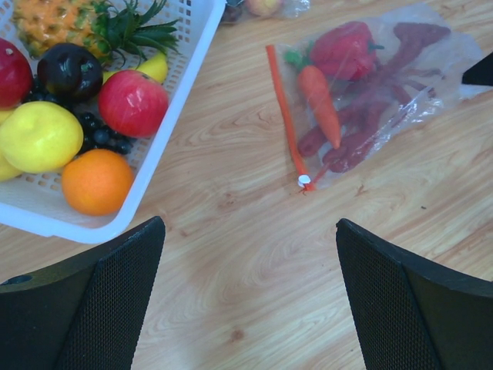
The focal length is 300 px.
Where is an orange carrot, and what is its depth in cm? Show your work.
Location: (312, 82)
Endpoints: (313, 111), (332, 101)
Size in pixels = sqrt((332 - 313)**2 + (111 - 101)**2) = 21 px
True size ~ 3.0 cm
Distance from the camera = focal length * true size / size in pixels = 300 * 3.0 / 21 = 42.9 cm
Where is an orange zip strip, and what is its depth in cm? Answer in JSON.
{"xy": [298, 161], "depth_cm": 42.1}
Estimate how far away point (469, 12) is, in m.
0.580
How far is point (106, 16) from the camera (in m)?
0.364
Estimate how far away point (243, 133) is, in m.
0.441
